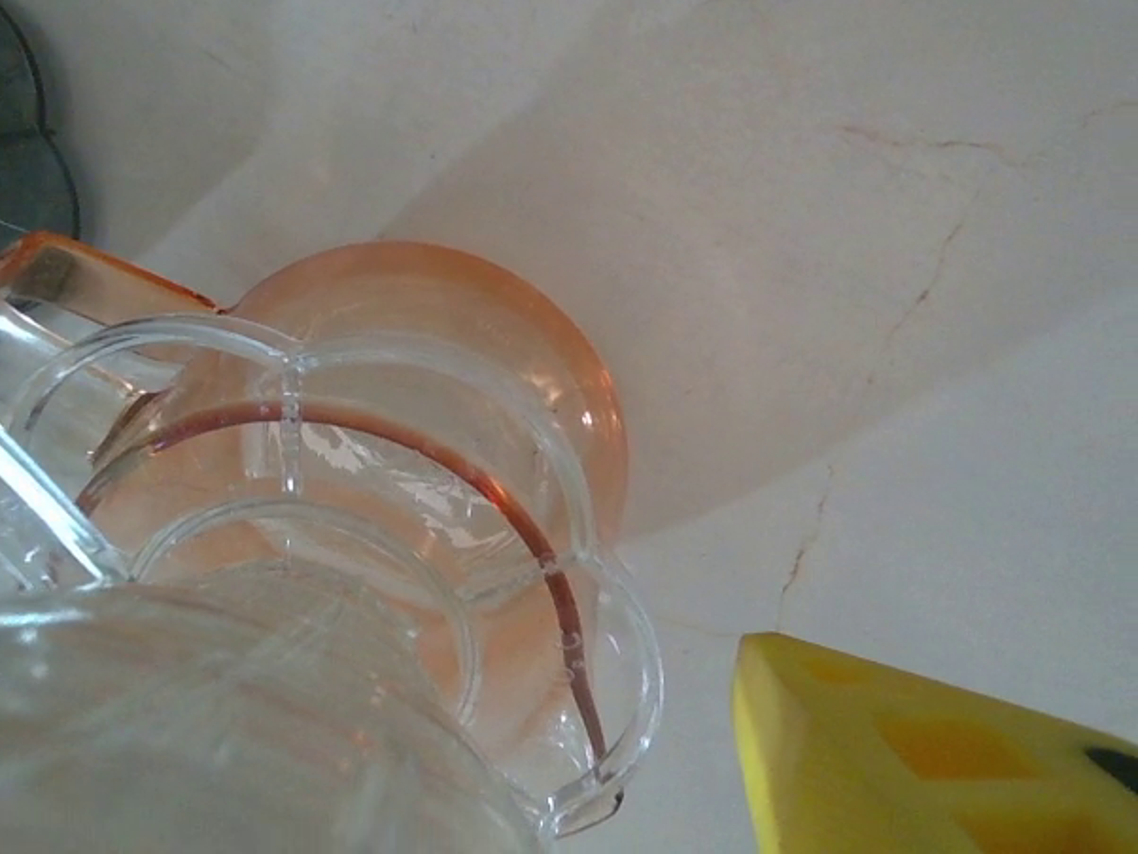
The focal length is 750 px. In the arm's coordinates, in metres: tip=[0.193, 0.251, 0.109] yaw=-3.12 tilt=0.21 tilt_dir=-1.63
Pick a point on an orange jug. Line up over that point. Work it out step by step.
Orange jug: pixel (496, 354)
Spot straight below the gripper: (532, 450)
Error right in the picture ≈ -0.009 m
Error up in the picture ≈ 0.022 m
Picture right, in the arm's axes = (cos(yaw), sin(yaw)) = (cos(-3.12), sin(-3.12)) = (-1.000, -0.022)
Picture up, in the arm's axes = (-sin(yaw), cos(yaw)) = (0.022, -1.000)
Move = error right · picture right + error up · picture up = -0.009 · (-1.000, -0.022) + 0.022 · (0.022, -1.000) = (0.009, -0.022) m
Goal = tip + move = (0.193, 0.251) + (0.009, -0.022) = (0.202, 0.229) m
Distance to move = √(0.009² + (-0.022)²) = 0.024 m
Lined up already (within 0.02 m)? 0.024 ≥ 0.02, so no
